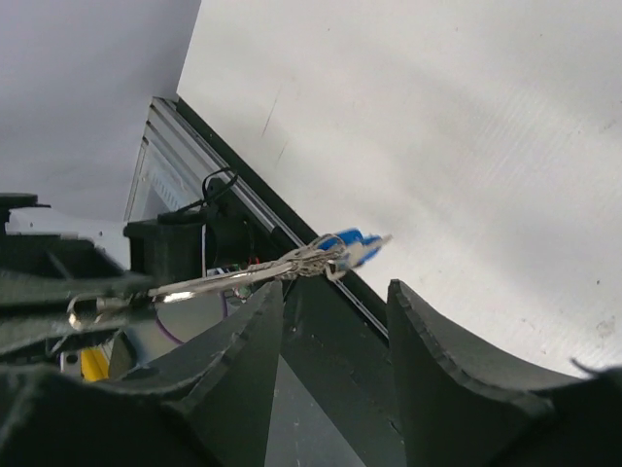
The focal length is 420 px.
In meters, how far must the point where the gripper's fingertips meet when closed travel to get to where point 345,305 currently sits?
0.304

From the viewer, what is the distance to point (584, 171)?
281mm

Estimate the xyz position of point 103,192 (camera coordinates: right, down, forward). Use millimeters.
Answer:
(-361, -72, 755)

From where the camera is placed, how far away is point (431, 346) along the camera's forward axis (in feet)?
0.280

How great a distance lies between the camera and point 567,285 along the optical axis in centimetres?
29.5

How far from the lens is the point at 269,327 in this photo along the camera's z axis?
0.368 ft

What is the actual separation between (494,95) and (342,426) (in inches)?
14.51

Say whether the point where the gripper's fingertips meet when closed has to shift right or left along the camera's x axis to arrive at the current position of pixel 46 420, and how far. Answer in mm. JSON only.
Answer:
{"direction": "left", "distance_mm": 30}

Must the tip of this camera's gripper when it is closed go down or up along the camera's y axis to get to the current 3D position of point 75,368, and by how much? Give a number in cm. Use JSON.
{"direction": "down", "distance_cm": 5.5}

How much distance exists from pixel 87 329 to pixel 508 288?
290mm

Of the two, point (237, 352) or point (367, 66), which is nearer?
point (237, 352)

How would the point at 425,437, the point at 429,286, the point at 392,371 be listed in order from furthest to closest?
the point at 392,371, the point at 429,286, the point at 425,437

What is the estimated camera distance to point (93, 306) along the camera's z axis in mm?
184

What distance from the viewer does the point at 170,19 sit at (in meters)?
0.616

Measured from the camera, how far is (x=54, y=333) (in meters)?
0.183

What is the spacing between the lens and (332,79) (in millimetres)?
431

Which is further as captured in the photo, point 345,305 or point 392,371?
point 345,305

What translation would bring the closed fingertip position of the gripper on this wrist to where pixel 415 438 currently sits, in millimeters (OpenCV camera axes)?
(16, 28, -55)

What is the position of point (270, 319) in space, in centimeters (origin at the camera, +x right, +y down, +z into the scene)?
(-1.1, 2.3, 11.5)

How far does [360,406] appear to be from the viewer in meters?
0.443

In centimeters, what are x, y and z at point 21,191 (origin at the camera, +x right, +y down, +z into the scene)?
(-44.3, -6.5, 67.0)

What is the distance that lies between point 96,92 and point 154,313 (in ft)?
1.844

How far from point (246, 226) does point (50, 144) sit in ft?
1.134

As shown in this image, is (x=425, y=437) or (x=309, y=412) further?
(x=309, y=412)

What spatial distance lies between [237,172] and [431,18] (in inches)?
11.95

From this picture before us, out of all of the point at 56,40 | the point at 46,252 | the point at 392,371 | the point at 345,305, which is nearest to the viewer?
the point at 46,252

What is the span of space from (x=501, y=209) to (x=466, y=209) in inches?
1.17
